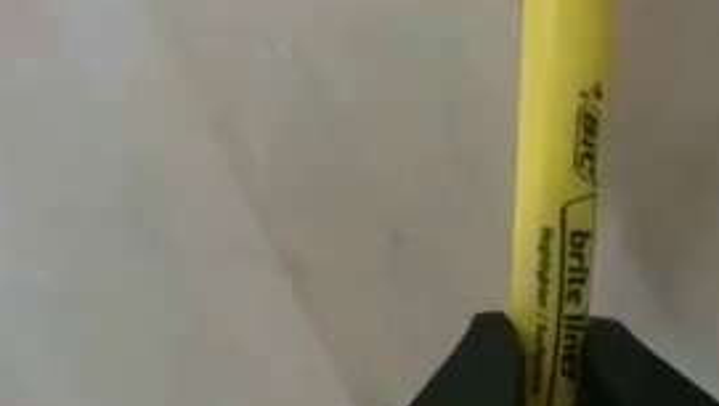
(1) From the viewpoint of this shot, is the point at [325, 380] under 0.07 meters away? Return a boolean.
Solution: False
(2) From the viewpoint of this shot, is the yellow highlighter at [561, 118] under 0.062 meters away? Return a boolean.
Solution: False
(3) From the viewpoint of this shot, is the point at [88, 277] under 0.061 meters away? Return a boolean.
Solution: False
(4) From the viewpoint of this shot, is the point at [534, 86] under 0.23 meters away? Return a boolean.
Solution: True
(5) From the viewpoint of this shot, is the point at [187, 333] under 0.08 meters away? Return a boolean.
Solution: False
